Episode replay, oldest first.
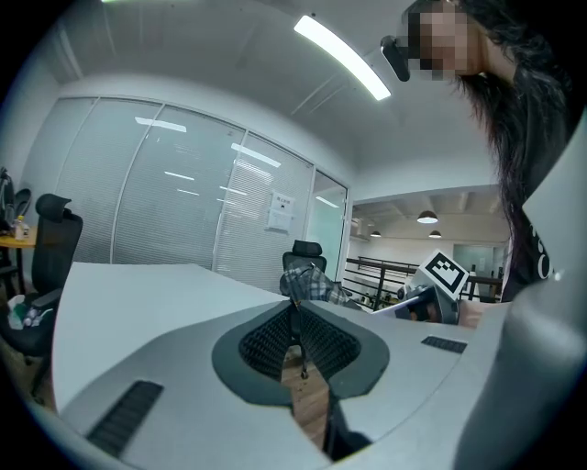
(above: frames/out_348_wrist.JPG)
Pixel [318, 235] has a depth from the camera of 2.13 metres.
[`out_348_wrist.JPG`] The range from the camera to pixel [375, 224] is 4.95 metres.
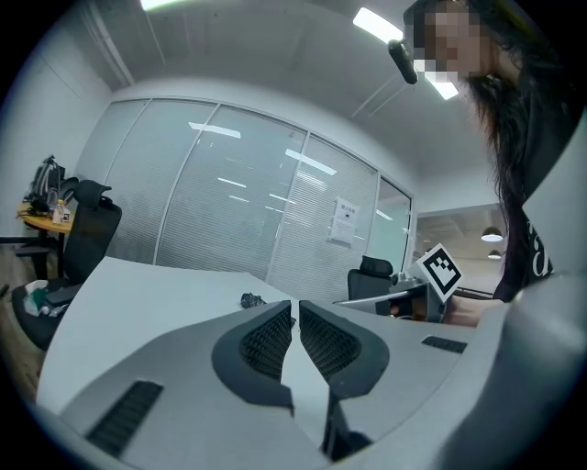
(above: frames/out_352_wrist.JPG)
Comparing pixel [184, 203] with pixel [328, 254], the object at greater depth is pixel [328, 254].
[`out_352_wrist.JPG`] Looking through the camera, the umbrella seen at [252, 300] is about 0.54 metres away.
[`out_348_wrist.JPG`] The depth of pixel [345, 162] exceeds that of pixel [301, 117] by 0.61 metres.
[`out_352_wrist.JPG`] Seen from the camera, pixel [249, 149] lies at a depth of 1.19 metres.
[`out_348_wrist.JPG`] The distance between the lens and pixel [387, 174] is 2.06 metres.
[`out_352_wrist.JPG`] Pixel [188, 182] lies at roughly 1.02 metres from the camera.
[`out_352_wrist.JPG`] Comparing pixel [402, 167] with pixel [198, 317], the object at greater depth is pixel [402, 167].
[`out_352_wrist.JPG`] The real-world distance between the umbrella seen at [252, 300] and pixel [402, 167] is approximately 2.74 metres.
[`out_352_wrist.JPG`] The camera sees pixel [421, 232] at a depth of 2.44 metres.
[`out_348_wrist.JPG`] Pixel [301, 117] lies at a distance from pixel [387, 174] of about 1.74 metres.
